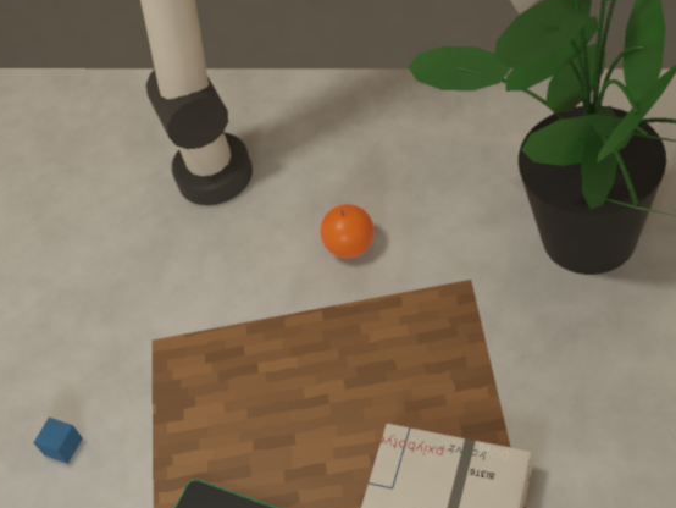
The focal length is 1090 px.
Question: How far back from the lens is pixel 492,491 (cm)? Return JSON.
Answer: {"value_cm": 98.5}

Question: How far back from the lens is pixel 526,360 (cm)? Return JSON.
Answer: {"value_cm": 109.6}

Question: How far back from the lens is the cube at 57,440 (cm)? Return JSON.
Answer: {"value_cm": 109.5}

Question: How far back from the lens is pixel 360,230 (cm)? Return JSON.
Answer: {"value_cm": 117.1}

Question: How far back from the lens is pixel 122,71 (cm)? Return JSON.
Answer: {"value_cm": 145.9}

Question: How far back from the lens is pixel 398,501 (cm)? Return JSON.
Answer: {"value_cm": 99.4}

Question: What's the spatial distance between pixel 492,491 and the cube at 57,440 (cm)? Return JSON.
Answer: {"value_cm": 43.4}

